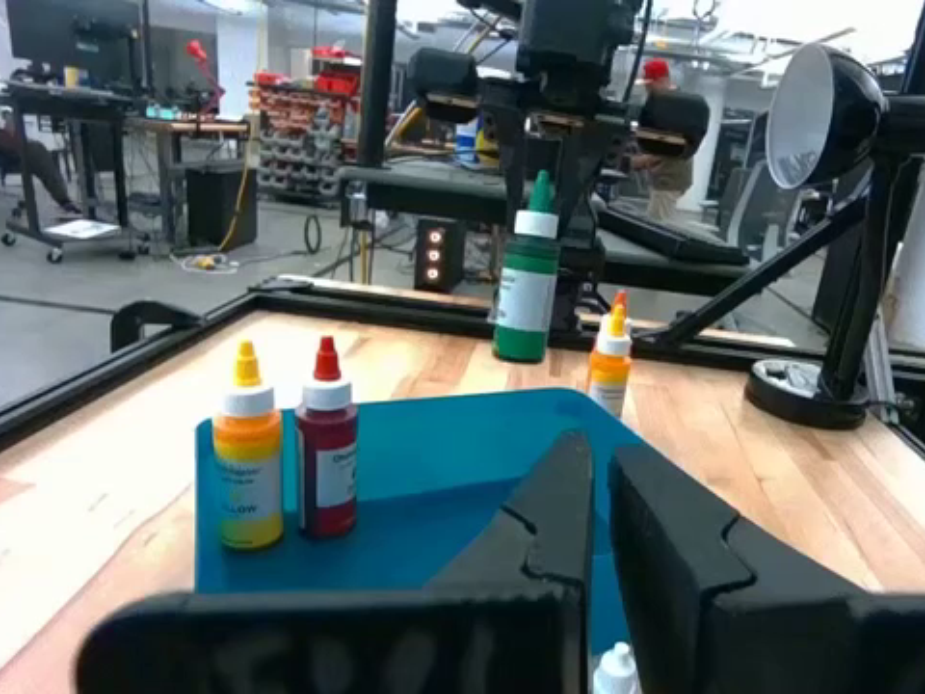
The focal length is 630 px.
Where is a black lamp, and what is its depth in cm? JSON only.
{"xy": [839, 124], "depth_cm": 59.1}
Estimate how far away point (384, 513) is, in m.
0.420
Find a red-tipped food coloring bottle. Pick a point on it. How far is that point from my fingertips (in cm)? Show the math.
Where the fingertips would meet: pixel (608, 463), depth ≈ 11.0 cm
Red-tipped food coloring bottle: pixel (328, 411), depth ≈ 37.7 cm
Ahead = object depth - fingertip depth = 37.7 - 11.0 = 26.7 cm
Right of the fingertips ≈ -14.5 cm
Down from the fingertips ≈ 1.6 cm
Straight-line distance = √(ahead² + right² + down²) = √(26.7² + (-14.5)² + 1.6²) = 30.4 cm
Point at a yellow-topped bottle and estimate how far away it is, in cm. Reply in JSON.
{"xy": [247, 436], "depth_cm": 34.1}
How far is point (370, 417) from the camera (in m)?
0.418
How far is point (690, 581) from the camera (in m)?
0.065
